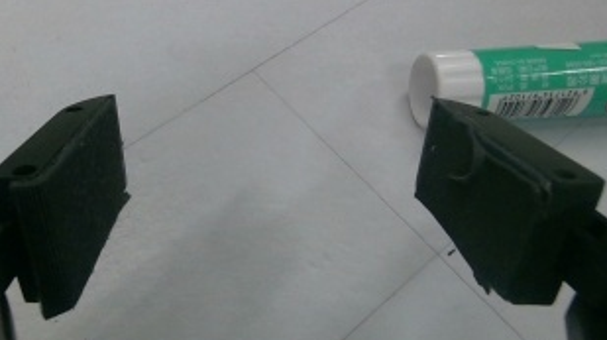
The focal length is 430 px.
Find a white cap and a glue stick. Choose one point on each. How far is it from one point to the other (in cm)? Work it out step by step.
White cap: pixel (446, 71), depth ≈ 13.4 cm
Glue stick: pixel (586, 79), depth ≈ 13.2 cm
Offset in the image plane ≈ 4.3 cm
Depth offset = 13.4 - 13.2 = 0.2 cm
Distance = sqrt(offset in the image plane^2 + depth offset^2) = sqrt(4.3^2 + 0.2^2) = 4.3 cm
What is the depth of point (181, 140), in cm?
15.4
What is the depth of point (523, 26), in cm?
17.2
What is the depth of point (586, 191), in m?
0.068
